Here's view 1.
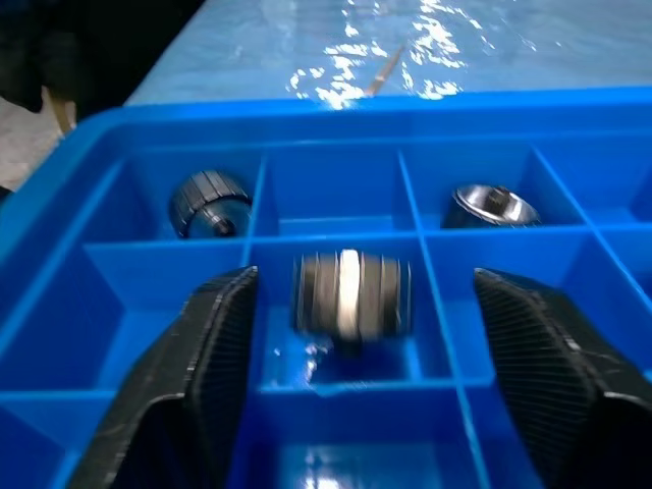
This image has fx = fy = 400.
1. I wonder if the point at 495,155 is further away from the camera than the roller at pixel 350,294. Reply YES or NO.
YES
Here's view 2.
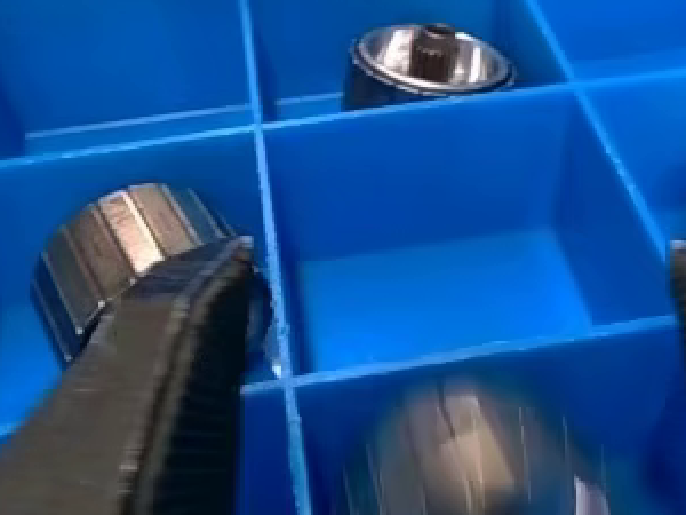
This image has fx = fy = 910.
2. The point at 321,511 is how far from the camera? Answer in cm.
Somewhere near 13.0 centimeters.
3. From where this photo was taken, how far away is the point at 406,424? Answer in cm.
Looks like 11.7 centimeters.
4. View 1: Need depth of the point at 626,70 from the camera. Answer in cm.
Close to 31.0 centimeters.
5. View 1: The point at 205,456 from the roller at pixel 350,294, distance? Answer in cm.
Somewhere around 5.6 centimeters.
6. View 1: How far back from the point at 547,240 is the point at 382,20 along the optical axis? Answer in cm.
Looks like 28.6 centimeters.
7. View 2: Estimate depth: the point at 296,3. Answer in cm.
Depth: 18.1 centimeters.
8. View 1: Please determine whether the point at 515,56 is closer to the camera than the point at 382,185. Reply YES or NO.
NO
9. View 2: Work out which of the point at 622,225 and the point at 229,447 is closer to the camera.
The point at 229,447 is closer.
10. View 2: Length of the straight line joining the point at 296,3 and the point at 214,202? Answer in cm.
roughly 5.3 centimeters
